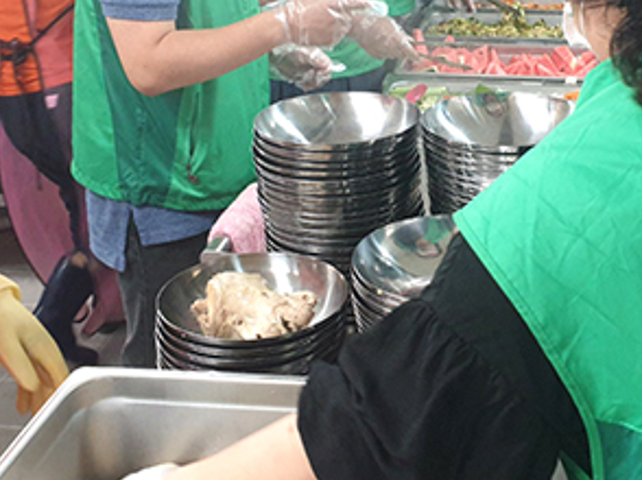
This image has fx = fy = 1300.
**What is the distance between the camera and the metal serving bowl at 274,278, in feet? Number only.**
5.1

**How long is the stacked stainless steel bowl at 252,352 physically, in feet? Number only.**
0.7

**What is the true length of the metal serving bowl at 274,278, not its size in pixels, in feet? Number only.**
0.7

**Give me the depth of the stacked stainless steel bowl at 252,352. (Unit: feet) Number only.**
4.4

